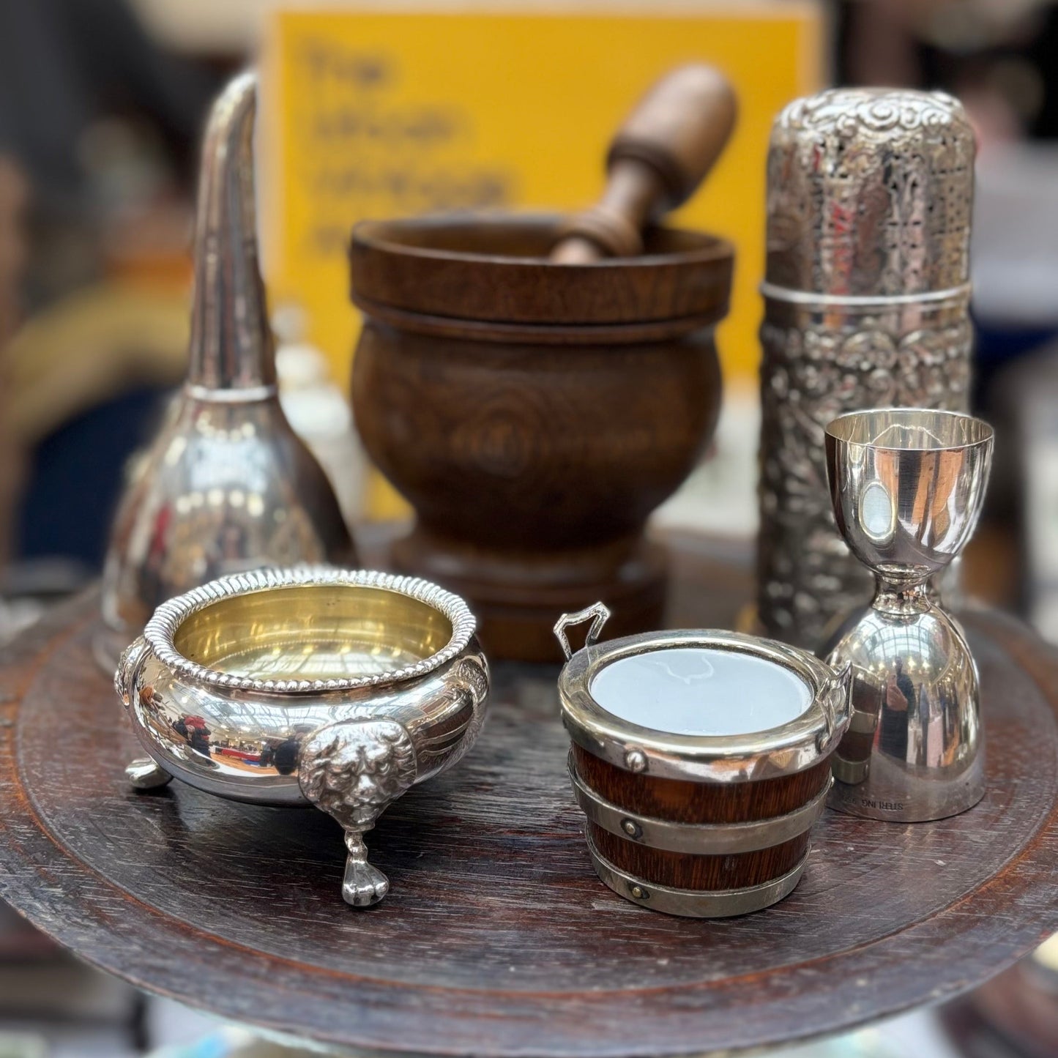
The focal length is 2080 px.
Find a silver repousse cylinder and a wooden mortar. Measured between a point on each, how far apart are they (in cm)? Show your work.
Silver repousse cylinder: at (854, 313), depth ≈ 49.7 cm
Wooden mortar: at (535, 408), depth ≈ 49.2 cm
Offset across the image ≈ 8.0 cm
Depth offset = 49.7 - 49.2 = 0.5 cm
Distance = √(offset across the image² + depth offset²) = √(8.0² + 0.5²) = 8.0 cm
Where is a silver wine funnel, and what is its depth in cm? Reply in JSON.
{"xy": [219, 425], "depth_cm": 51.8}
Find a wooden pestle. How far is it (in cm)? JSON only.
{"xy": [654, 163], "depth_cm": 54.6}
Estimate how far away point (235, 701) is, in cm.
42.3
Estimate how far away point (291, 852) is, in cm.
44.0
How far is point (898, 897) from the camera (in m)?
0.428
